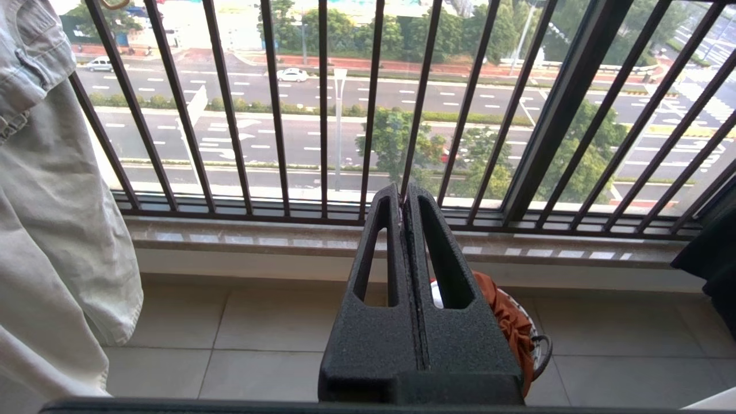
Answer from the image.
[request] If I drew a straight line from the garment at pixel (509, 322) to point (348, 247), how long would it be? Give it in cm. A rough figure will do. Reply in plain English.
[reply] distance from the garment at pixel (509, 322) to point (348, 247) is roughly 60 cm
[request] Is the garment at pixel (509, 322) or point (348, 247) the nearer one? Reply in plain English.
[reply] Between the garment at pixel (509, 322) and point (348, 247), the one more in the foreground is the garment at pixel (509, 322).
